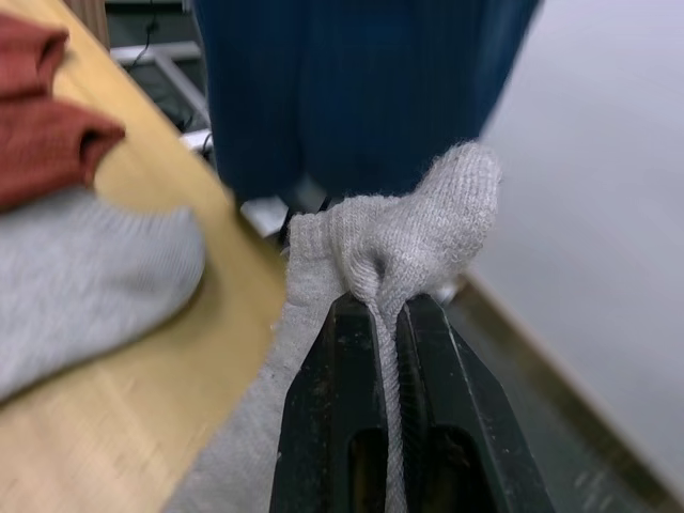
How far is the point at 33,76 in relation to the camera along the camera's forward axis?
0.253 metres

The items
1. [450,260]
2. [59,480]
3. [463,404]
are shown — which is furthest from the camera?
[59,480]

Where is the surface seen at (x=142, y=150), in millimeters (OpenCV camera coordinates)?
(-119, -61, 250)

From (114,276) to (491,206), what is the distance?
165 mm

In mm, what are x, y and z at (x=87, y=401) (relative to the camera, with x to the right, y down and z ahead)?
(-98, 58, 159)

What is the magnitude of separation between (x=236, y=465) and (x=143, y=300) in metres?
0.102

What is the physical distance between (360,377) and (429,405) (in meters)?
0.011

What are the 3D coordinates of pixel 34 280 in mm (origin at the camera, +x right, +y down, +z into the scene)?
(-130, 12, 175)

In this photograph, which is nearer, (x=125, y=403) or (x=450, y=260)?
(x=450, y=260)

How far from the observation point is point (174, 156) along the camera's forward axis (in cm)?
25.3

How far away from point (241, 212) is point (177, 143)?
6.8 centimetres

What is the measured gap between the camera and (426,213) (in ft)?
0.288

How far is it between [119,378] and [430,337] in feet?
0.480

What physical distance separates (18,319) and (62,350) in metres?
0.023

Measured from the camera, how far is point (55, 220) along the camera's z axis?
19.7cm

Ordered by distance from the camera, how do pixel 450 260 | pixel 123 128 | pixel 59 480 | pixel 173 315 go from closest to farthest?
pixel 450 260
pixel 59 480
pixel 173 315
pixel 123 128

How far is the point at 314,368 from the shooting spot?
2.78 inches

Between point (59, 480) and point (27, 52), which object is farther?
point (27, 52)

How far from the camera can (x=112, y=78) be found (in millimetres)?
285

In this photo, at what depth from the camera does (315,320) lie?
0.105 metres

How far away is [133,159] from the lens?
243mm

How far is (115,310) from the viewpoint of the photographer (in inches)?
6.91

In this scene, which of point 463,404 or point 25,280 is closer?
point 463,404
